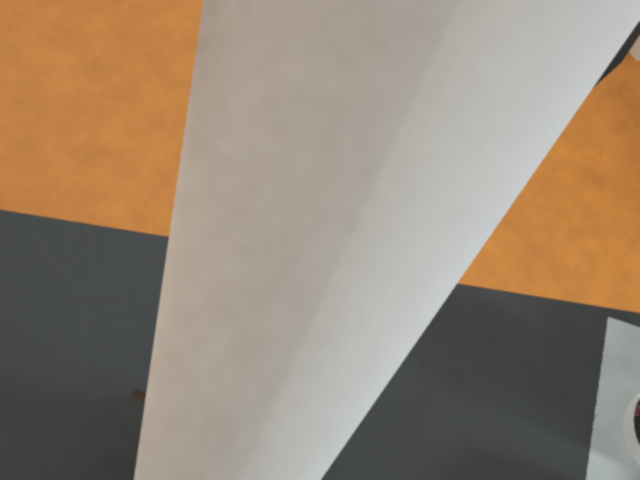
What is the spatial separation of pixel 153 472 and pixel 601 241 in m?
1.61

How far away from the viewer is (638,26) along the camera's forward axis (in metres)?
0.16

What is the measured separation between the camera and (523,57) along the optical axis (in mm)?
135

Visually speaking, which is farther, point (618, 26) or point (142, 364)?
point (142, 364)

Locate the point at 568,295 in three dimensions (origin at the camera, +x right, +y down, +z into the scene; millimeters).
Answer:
(487, 109, 1763)

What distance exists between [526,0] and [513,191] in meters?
0.06

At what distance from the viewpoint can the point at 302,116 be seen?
0.15 meters

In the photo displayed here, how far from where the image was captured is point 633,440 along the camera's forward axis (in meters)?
0.62

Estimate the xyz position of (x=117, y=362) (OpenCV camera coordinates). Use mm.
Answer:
(-132, 80, 588)

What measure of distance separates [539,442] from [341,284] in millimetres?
470

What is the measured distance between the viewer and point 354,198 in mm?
165

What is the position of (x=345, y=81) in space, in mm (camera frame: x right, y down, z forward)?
(4, -25, 144)

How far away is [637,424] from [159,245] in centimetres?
35.1

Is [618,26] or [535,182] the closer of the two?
[618,26]

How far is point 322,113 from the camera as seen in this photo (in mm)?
151

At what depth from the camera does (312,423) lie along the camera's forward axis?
260 millimetres

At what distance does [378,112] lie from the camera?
5.76 inches

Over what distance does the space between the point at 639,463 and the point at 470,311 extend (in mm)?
155

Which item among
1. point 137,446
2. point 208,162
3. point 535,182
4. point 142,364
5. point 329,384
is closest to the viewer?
point 208,162

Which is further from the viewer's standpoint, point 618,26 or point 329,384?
point 329,384

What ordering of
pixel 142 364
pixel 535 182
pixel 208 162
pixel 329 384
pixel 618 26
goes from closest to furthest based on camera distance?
1. pixel 618 26
2. pixel 208 162
3. pixel 329 384
4. pixel 142 364
5. pixel 535 182

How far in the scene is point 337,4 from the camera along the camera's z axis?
0.13 m
